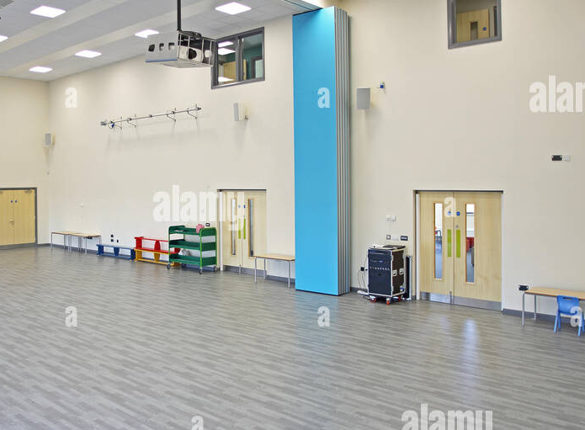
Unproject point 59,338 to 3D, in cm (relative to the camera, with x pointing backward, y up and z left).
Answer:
(-679, -152, 286)

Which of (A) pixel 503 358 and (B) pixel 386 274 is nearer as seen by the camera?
(A) pixel 503 358

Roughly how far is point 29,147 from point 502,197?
13404 mm

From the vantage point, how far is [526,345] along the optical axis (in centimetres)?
719

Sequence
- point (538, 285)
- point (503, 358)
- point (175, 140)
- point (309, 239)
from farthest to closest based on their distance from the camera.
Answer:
point (175, 140) → point (309, 239) → point (538, 285) → point (503, 358)

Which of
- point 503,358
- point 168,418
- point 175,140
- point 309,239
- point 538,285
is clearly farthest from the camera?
point 175,140

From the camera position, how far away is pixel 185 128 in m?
13.1

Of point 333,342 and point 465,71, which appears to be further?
point 465,71

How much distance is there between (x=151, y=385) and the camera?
208 inches

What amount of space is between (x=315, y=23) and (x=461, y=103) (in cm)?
279

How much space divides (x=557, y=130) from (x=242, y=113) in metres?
5.73

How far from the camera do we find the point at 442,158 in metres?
9.44

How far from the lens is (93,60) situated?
14.5 m

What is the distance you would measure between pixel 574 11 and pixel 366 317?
15.5 feet

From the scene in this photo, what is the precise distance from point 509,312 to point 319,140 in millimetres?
3950

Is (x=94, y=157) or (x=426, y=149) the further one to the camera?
(x=94, y=157)

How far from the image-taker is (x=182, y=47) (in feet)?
21.3

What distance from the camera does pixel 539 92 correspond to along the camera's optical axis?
854 cm

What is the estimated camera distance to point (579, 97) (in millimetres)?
8271

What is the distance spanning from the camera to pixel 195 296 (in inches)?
385

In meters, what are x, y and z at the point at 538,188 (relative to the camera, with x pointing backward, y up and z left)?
(-8.57, 0.34, -3.24)

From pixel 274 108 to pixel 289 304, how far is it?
4.07 metres

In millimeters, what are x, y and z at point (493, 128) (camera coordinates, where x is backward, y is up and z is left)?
(-8943, 1201, -2775)
